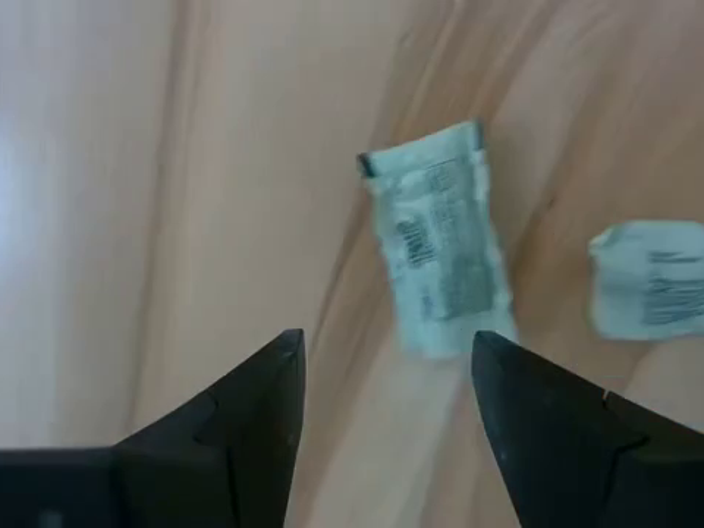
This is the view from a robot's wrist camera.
Roughly how far is pixel [546, 210] from pixel [15, 236] in the actual scene?
a. 161 millimetres b. 53 millimetres c. 281 millimetres d. 93 millimetres
a. 161 millimetres
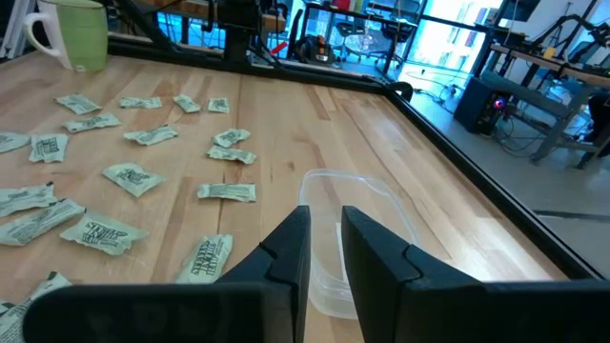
Roughly how far is pixel [539, 126] from pixel [523, 96] in the actual scene?
a. 743 millimetres b. 354 millimetres c. 168 millimetres d. 1562 millimetres
b. 354 millimetres
